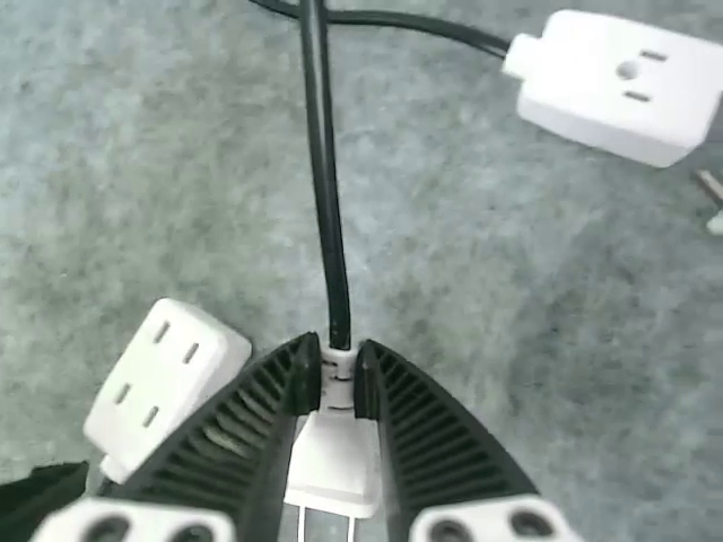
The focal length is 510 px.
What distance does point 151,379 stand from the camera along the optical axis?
0.500 feet

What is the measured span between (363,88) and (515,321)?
92 mm

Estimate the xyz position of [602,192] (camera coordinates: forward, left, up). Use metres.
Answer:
(0.155, -0.070, 0.024)

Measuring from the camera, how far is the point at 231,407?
0.098 metres

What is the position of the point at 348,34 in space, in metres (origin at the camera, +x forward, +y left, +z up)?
(0.177, 0.008, 0.082)

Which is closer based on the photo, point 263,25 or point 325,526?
point 325,526

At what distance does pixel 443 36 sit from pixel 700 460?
5.91 inches

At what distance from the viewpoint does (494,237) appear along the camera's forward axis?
0.520ft

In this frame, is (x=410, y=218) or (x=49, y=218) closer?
(x=410, y=218)

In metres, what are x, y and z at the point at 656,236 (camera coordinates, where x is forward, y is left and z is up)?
(0.151, -0.084, 0.010)

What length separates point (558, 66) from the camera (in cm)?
14.4

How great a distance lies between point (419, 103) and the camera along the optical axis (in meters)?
0.169

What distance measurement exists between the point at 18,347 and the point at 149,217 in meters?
0.069

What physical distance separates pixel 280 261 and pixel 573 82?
0.340 feet

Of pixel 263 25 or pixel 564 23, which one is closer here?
pixel 564 23

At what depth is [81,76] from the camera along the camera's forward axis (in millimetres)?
195

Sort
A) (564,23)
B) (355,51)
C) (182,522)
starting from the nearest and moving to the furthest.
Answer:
1. (182,522)
2. (564,23)
3. (355,51)

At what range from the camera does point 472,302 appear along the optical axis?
6.19 inches

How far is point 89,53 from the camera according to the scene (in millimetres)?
195

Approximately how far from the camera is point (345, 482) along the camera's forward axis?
12.9 centimetres

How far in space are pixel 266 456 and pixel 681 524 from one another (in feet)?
0.404

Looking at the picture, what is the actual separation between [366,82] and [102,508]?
145 mm

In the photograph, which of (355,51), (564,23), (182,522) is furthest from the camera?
(355,51)
